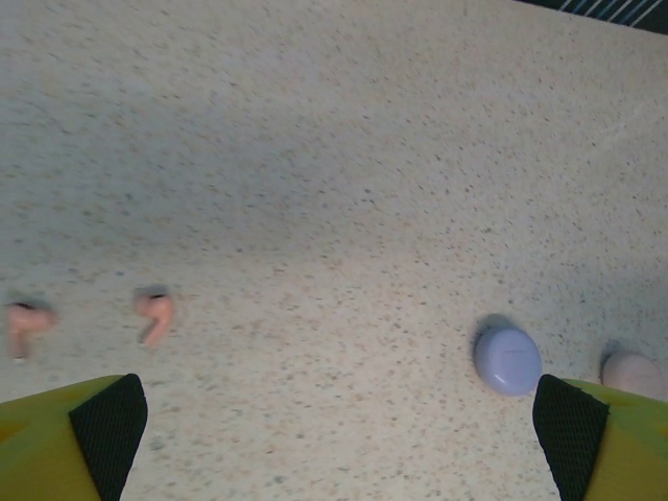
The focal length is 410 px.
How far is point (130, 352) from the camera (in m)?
0.238
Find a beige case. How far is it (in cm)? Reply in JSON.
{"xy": [630, 372], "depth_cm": 30.9}
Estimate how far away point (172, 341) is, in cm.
24.6
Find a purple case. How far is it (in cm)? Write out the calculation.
Pixel: (507, 359)
Opposite edges: (508, 328), (508, 395)
Size in pixels = 395 - 328 = 67 px
True size ≈ 4.6 cm
Depth = focal length * true size / size in pixels = 410 * 4.6 / 67 = 28.1 cm
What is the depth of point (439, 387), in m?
0.284
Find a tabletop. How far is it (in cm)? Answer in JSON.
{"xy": [334, 157], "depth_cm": 32.1}
